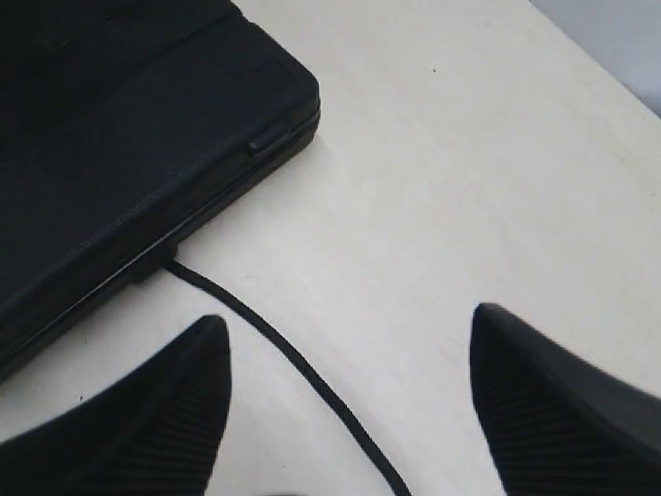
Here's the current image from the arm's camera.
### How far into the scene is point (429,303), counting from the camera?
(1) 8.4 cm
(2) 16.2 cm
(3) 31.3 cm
(3)

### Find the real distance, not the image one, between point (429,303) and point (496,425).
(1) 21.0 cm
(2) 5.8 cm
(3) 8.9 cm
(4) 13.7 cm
(1)

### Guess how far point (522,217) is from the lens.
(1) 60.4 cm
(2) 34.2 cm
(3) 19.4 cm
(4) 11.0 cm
(2)

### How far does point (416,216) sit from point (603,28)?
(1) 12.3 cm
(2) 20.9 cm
(2)

